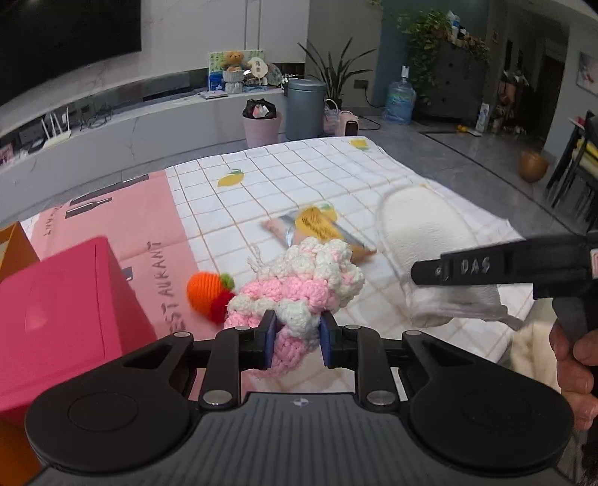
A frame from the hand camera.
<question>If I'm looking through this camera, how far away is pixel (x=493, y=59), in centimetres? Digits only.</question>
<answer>282.8</answer>
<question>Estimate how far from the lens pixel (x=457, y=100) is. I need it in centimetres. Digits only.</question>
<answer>256.9</answer>
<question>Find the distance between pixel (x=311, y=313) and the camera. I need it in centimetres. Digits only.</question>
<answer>13.3</answer>
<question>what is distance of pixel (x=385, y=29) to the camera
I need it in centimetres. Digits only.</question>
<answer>188.9</answer>
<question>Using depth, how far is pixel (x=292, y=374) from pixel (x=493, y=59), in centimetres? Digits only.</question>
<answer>508.0</answer>
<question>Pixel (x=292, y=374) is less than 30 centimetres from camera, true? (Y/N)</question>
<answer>Y.</answer>
